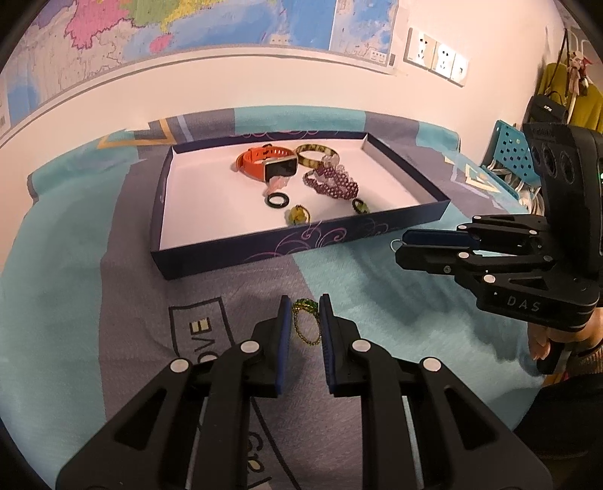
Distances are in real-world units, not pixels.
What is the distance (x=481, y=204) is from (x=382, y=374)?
0.381 meters

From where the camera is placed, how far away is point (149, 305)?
0.444ft

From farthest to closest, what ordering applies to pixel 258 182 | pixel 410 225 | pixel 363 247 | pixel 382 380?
pixel 258 182 > pixel 410 225 > pixel 363 247 > pixel 382 380

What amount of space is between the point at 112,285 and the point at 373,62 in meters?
0.523

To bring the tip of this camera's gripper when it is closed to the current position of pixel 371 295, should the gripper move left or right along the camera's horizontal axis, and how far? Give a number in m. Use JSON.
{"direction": "right", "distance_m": 0.052}

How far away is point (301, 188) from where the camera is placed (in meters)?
0.250

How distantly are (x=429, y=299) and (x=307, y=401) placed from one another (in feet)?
0.420

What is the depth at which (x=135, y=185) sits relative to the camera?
8.78 inches

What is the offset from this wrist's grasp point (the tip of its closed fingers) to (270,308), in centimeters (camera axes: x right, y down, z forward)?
(-2.2, 1.0, 2.2)

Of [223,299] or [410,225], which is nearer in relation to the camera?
[223,299]

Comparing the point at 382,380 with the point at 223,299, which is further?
the point at 223,299

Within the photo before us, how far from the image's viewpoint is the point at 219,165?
26.6 cm

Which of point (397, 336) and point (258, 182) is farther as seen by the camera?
point (258, 182)

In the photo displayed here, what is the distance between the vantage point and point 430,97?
432 millimetres

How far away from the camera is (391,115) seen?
0.434 m

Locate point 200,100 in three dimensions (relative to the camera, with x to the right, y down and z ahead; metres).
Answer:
(-0.165, -0.228, 0.293)

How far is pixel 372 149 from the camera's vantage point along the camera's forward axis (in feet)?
1.102

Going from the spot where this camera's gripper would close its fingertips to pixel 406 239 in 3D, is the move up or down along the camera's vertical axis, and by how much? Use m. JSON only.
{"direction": "up", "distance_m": 0.038}

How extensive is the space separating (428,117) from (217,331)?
25.17 inches

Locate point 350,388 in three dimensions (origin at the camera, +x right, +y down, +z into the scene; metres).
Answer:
(0.016, 0.049, 0.066)

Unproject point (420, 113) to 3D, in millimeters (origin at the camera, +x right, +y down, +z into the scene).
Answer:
(292, -324, 459)

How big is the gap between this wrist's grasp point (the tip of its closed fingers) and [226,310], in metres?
0.055

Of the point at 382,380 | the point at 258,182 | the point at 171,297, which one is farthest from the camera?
the point at 258,182

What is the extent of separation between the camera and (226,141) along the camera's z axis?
0.886 feet

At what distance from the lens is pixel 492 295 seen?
8.8 centimetres

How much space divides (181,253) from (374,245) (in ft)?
0.527

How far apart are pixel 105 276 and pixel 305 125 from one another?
1.228ft
